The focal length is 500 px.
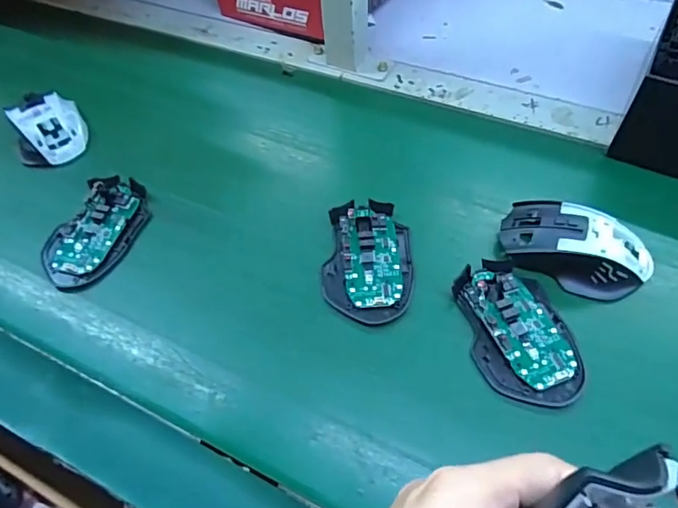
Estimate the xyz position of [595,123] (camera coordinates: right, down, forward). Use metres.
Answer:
(0.258, -0.131, 0.502)

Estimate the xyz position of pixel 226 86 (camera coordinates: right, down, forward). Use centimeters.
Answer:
(-12.8, -19.1, 57.1)

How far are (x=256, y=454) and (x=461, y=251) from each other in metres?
0.23

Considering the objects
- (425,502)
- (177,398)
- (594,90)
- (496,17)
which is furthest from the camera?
(496,17)

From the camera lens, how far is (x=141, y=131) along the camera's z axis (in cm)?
53.1

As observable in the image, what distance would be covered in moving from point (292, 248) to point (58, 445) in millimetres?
224

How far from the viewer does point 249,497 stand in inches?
12.66

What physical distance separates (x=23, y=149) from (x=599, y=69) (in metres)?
0.61

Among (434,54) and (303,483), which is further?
(434,54)

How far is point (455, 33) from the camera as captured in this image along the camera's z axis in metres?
0.61

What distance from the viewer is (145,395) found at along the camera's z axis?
36.6 centimetres

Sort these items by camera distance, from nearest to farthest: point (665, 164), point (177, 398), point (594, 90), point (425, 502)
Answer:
point (425, 502) → point (177, 398) → point (665, 164) → point (594, 90)

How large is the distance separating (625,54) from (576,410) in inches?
17.03

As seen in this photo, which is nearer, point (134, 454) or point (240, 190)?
point (134, 454)

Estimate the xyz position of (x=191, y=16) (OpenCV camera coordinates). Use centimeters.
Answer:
(-19.5, -31.6, 66.4)

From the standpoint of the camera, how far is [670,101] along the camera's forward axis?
1.337ft

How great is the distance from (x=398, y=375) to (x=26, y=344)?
0.975 feet

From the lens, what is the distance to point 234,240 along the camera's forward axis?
44.8 centimetres

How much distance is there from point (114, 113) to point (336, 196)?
28.9cm

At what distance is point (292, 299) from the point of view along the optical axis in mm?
407

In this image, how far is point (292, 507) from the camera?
1.039ft

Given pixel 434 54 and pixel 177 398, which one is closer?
pixel 177 398

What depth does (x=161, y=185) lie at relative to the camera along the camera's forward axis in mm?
478
